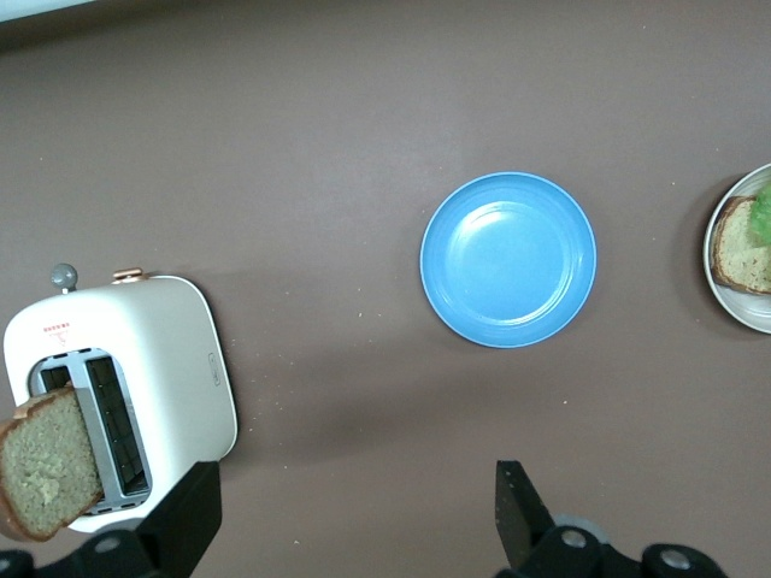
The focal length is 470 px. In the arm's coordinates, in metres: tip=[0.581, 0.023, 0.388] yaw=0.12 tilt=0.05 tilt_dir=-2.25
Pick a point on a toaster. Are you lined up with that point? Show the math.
Toaster: pixel (145, 349)
Going straight down, the gripper lands at: (393, 304)
Offset right in the image ≈ -0.215 m
Offset up in the image ≈ -0.014 m
Image right, in the arm's axes = (cos(yaw), sin(yaw)) = (cos(0.12), sin(0.12)) = (0.993, 0.120)
Image up, in the arm's axes = (-sin(yaw), cos(yaw)) = (-0.120, 0.993)
Move = offset right × image right + offset up × image up = -0.215 × (0.993, 0.120) + (-0.014) × (-0.120, 0.993) = (-0.212, -0.040) m
New position = tip + move = (0.581, 0.023) + (-0.212, -0.040) = (0.369, -0.017) m
Length of the move = √((-0.212)² + (-0.040)²) = 0.216 m
Lined up (within 0.02 m)? 0.216 ≥ 0.02, so no
